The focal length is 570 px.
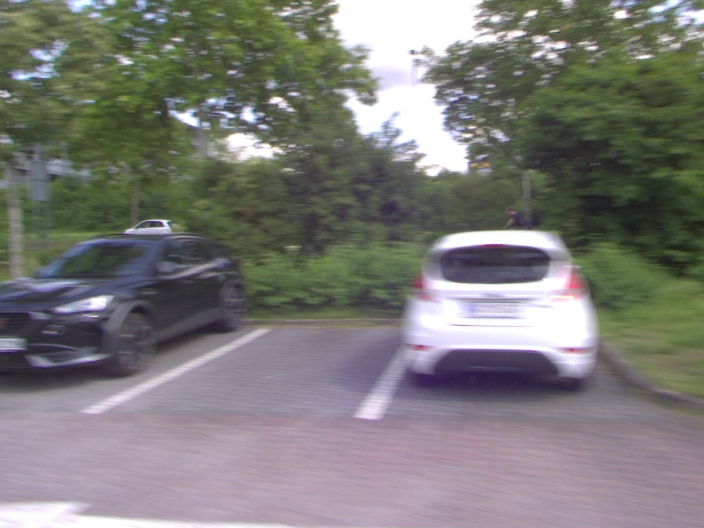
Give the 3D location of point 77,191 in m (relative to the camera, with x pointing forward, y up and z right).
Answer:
(63.77, 7.60, -29.24)

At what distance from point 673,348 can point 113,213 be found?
60.6 metres

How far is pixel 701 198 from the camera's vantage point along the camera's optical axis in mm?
11399

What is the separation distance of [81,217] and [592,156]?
57559 millimetres

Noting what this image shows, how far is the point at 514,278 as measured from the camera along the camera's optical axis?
15.8 ft

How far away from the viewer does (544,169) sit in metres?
14.1

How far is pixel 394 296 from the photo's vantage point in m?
9.51

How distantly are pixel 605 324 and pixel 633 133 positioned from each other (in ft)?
17.5

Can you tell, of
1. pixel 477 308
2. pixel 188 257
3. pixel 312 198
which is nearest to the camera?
pixel 477 308

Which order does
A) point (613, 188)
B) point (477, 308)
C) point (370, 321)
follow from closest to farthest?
point (477, 308), point (370, 321), point (613, 188)

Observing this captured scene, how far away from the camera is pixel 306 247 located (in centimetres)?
1508

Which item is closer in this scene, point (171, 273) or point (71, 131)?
point (171, 273)

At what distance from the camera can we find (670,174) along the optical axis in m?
11.1

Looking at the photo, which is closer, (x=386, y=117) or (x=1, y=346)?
(x=1, y=346)

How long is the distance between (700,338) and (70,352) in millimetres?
6670

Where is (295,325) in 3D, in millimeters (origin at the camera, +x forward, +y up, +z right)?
(9463, -953, -901)

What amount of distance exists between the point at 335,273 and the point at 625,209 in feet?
26.3

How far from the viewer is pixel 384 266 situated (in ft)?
32.8

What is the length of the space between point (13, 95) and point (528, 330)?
27.4 ft

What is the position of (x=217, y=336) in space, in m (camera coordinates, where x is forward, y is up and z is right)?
(8.79, -1.04, -1.99)

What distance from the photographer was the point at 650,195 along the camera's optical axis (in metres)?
11.8

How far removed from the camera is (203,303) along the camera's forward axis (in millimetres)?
8090

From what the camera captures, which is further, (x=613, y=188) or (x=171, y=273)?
(x=613, y=188)
